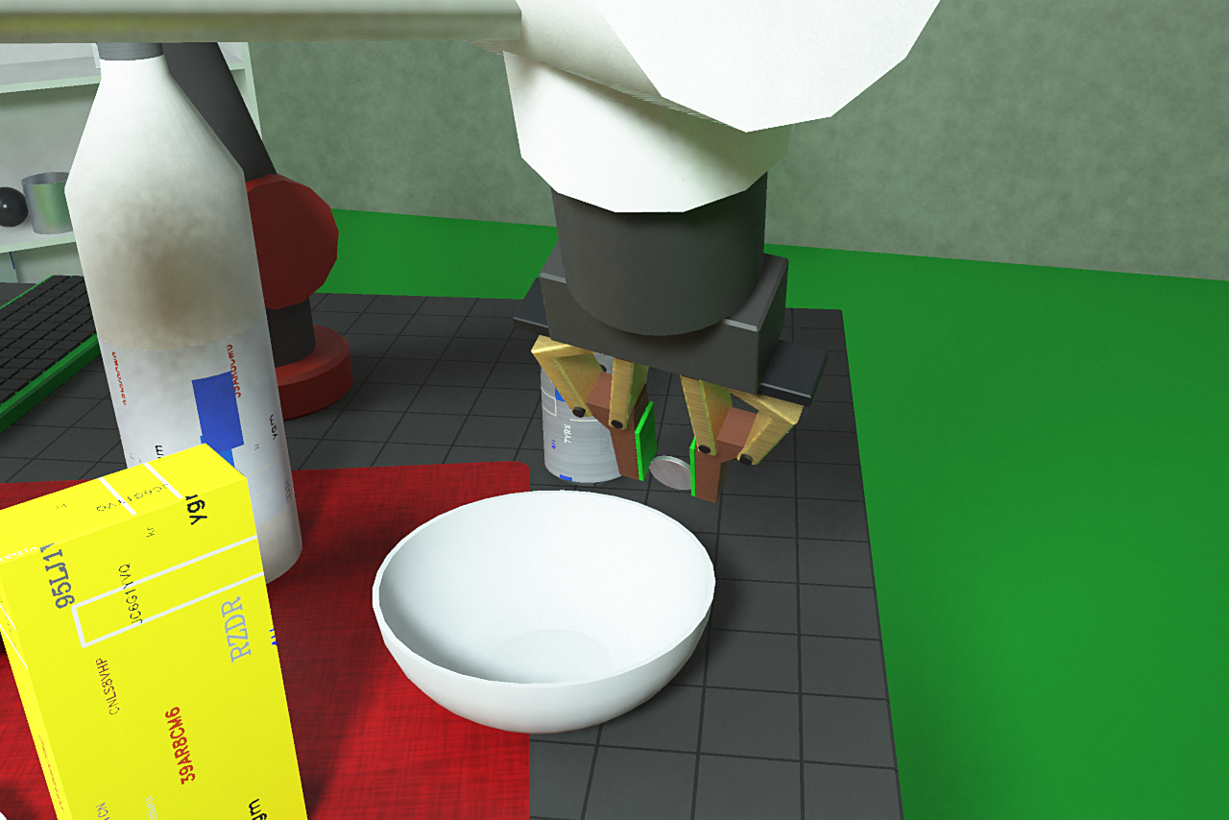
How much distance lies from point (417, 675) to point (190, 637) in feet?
0.39

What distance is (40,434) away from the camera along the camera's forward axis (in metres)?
0.86

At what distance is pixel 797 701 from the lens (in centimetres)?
59.0

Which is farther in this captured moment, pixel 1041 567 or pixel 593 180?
pixel 1041 567

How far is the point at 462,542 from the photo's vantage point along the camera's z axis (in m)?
0.65

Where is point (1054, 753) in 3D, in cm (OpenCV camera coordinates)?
(69.1, 53.9, 184.9)

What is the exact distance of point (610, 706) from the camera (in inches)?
20.75

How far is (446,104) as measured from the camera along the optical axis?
13.868 ft

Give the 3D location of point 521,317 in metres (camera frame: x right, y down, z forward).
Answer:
(-0.031, -0.031, 0.393)

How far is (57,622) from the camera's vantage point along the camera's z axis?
0.41m

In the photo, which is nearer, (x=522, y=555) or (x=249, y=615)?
(x=249, y=615)

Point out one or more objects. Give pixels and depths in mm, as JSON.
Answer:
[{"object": "bottle", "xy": [179, 287], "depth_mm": 595}]

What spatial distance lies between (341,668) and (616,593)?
0.497 ft

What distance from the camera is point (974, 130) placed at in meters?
3.73

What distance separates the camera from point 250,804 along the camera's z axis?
0.49 meters

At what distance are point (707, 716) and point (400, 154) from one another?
4.03m

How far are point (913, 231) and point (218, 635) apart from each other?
12.218 feet

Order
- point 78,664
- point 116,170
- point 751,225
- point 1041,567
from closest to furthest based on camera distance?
point 751,225, point 78,664, point 116,170, point 1041,567
